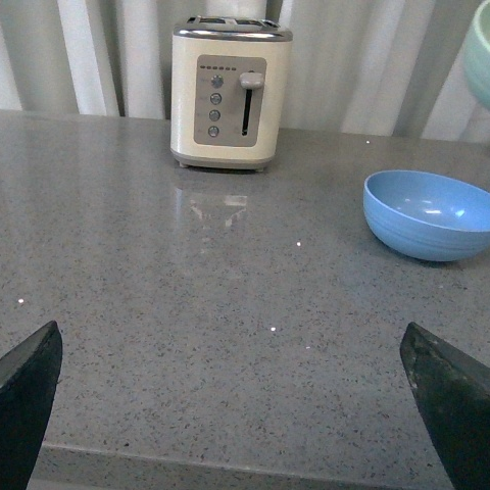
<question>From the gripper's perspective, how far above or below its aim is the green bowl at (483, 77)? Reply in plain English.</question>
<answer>In the gripper frame, the vertical correction needed to align with the green bowl at (483, 77) is 1.4 inches up.</answer>
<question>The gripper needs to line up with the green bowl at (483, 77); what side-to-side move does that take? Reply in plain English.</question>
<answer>The side offset from the fingertips to the green bowl at (483, 77) works out to 7.4 inches to the right.</answer>
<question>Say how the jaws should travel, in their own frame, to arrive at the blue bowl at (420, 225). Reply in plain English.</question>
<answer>In the end effector's own frame, reaching the blue bowl at (420, 225) takes a move of 7.8 inches to the right, 3.6 inches down and 9.8 inches forward.</answer>
